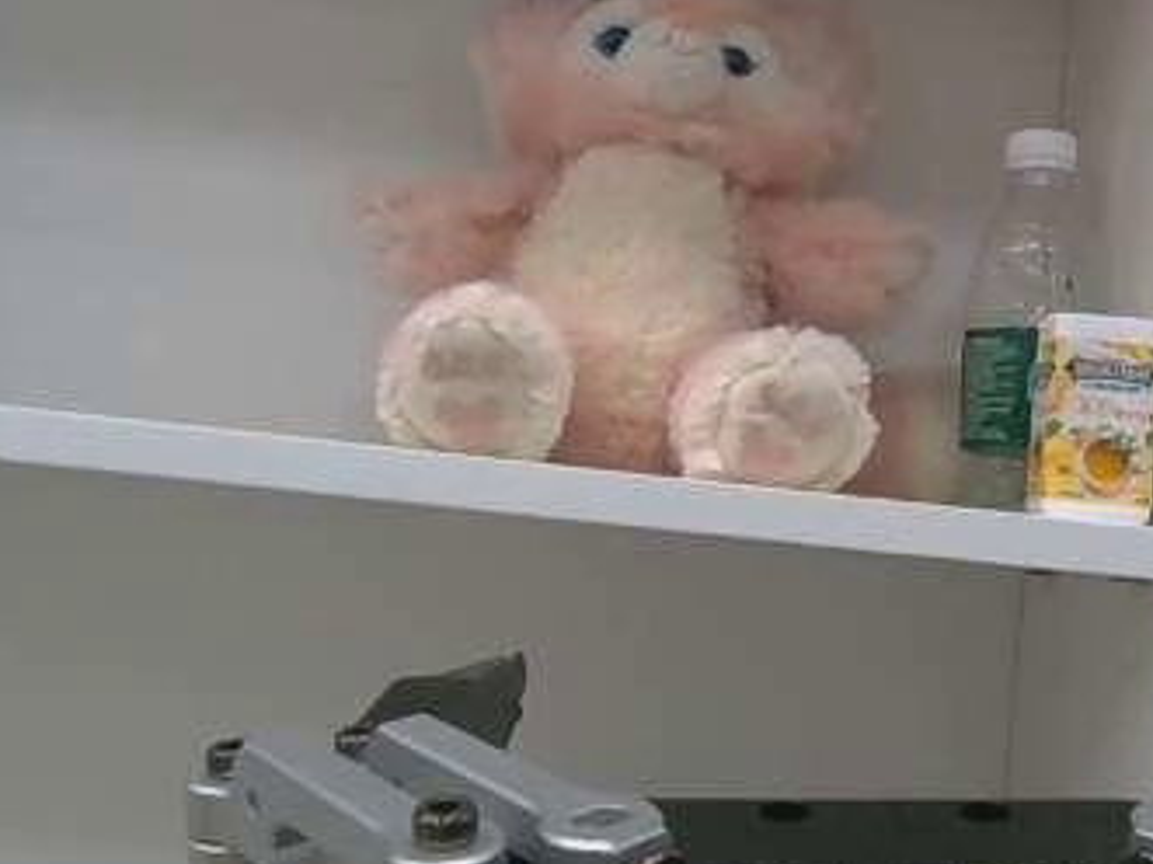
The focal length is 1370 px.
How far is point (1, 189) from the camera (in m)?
0.694
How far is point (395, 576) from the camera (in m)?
0.685
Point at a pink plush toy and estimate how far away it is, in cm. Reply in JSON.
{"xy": [642, 287], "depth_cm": 56.3}
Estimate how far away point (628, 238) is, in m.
0.573
